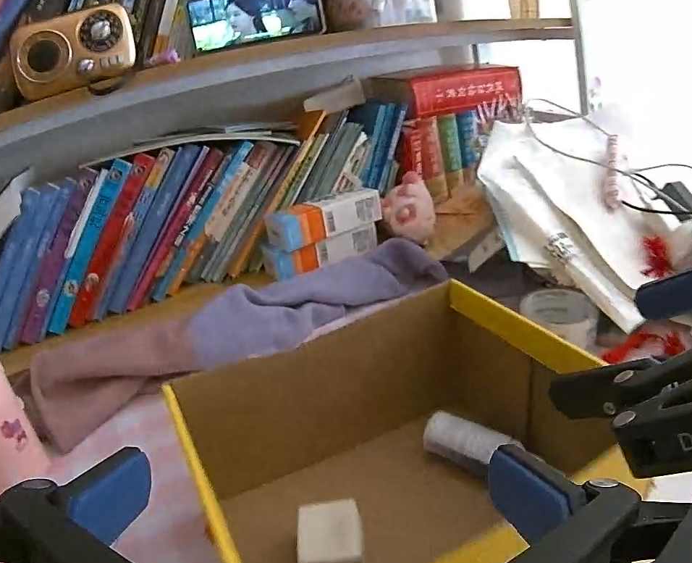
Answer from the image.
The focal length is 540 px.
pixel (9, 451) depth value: 39.2 centimeters
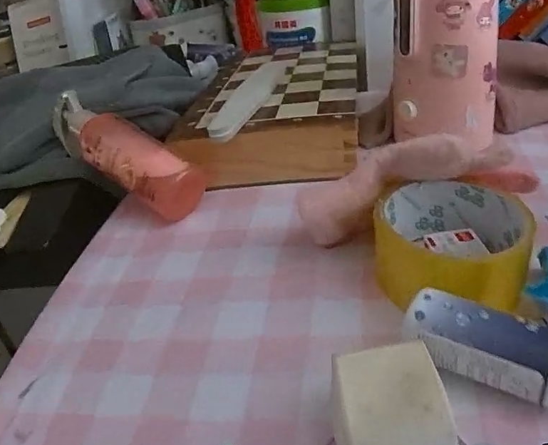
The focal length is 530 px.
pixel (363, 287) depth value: 28.9 centimeters
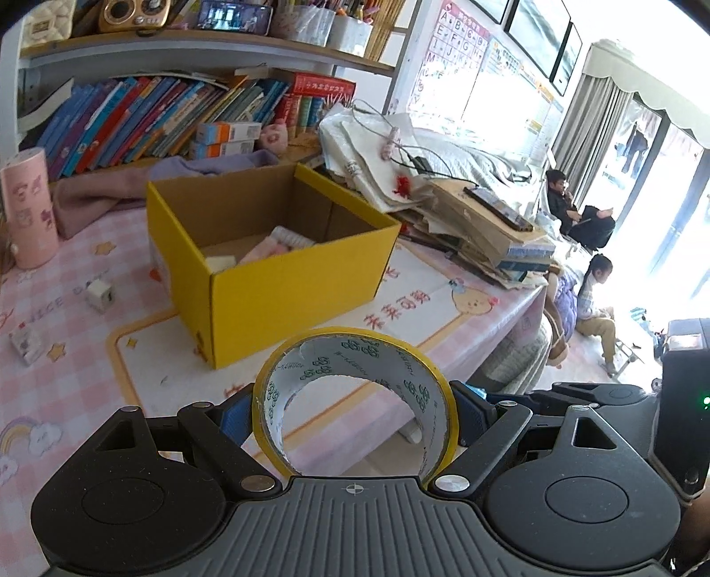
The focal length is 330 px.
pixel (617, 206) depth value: 271.2 centimeters
